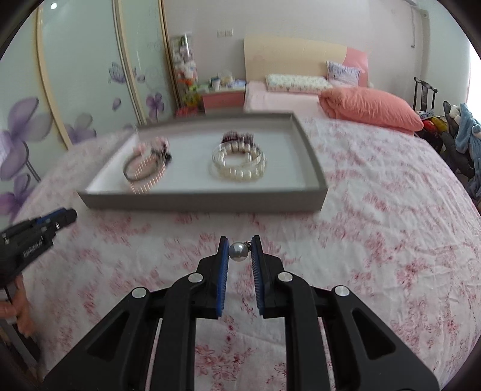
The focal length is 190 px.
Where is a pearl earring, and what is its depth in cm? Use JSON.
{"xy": [238, 251], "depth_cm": 11.7}
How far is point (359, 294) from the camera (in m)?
0.12
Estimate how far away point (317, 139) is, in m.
0.30
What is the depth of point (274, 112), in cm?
31.3
